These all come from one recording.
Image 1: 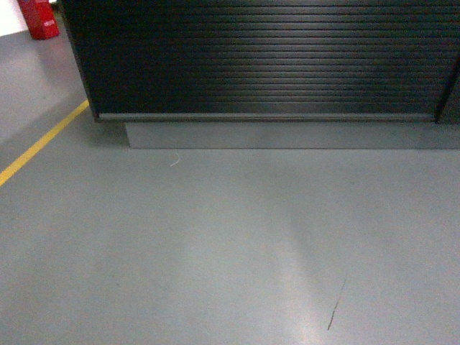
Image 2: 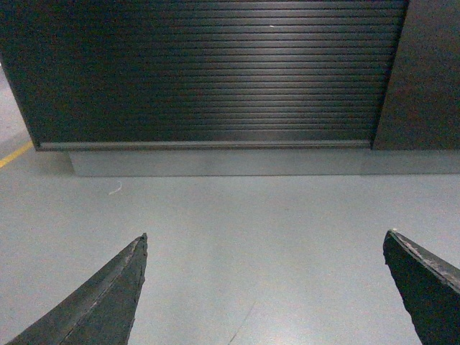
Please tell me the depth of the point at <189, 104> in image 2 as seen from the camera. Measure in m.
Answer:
Close to 1.028 meters.
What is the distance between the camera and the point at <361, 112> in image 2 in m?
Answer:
Estimated at 1.032 meters.
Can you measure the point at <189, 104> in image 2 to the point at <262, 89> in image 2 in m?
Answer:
I'd say 0.259 meters.
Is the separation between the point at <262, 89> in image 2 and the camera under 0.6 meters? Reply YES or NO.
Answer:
NO
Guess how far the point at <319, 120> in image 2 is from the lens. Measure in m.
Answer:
I'd estimate 1.054 meters.
